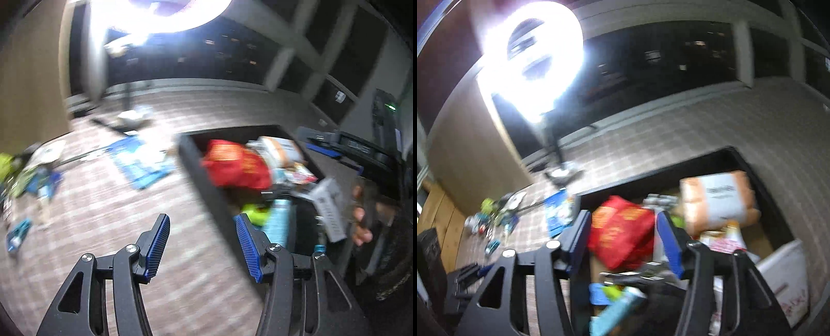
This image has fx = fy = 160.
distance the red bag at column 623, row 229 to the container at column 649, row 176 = 0.113 m
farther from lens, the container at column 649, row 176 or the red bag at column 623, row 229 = the container
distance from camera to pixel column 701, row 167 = 0.274 m
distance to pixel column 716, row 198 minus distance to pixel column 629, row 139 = -0.257 m
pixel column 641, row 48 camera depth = 0.410 m
